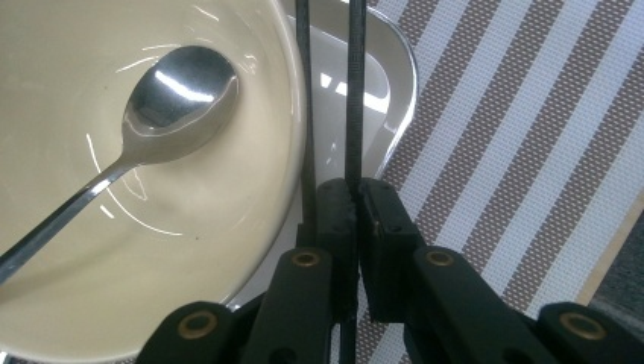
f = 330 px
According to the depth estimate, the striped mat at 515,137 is 13.5 centimetres from the camera.
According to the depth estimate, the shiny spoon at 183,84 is 11.7 centimetres from the camera.
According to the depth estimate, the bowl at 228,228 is 13.3 centimetres from the camera.
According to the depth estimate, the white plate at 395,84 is 13.6 centimetres from the camera.
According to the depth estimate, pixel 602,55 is 13.1 centimetres from the camera.
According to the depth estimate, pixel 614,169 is 13.2 centimetres from the camera.
